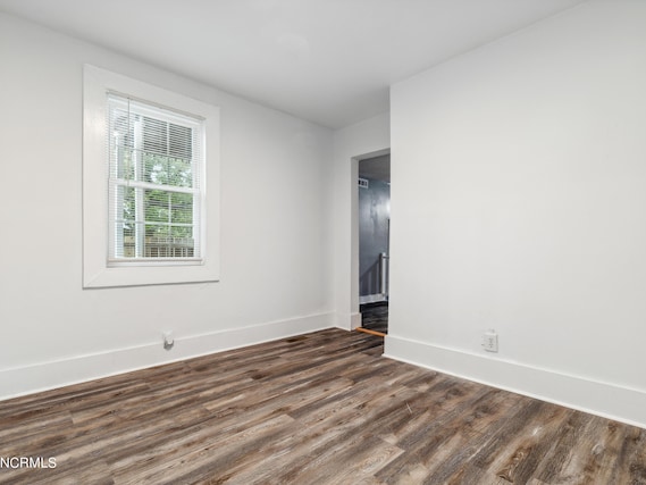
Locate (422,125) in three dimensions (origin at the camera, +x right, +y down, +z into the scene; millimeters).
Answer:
(892, -1045, 3069)

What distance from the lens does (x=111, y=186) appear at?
2728 millimetres

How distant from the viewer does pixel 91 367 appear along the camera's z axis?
8.43ft

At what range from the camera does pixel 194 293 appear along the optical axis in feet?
10.4

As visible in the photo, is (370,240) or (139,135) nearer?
(139,135)

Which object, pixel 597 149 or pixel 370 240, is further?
pixel 370 240

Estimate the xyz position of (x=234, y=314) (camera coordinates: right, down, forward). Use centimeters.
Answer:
(-90, 73, 347)

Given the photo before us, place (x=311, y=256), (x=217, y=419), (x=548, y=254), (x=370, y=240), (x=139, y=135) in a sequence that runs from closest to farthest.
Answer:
(x=217, y=419) → (x=548, y=254) → (x=139, y=135) → (x=311, y=256) → (x=370, y=240)

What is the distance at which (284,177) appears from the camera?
13.0 feet

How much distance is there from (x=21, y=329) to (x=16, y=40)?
1981 mm

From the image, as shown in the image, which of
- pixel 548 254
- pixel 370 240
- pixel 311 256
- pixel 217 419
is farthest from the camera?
pixel 370 240

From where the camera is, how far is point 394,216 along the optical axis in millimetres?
3263

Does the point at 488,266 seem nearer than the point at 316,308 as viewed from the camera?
Yes

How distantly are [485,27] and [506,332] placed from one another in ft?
7.25

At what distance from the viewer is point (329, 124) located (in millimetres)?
4342

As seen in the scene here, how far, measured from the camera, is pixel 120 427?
189 cm

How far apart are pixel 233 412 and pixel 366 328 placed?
2555 mm

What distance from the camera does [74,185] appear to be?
253 cm

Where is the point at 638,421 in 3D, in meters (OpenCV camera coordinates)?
(1.80, 1.02, 1.98)

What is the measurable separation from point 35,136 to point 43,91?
0.34 m

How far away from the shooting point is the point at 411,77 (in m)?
3.15

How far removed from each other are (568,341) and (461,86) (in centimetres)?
206

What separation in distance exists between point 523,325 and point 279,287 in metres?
2.40
